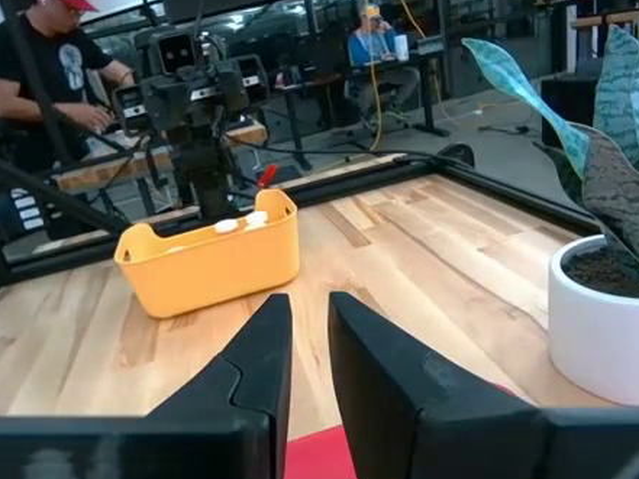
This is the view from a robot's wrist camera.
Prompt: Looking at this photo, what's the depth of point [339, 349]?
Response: Estimated at 9.4 cm.

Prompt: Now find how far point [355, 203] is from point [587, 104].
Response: That's roughly 311.2 cm.

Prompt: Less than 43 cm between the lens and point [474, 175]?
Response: no

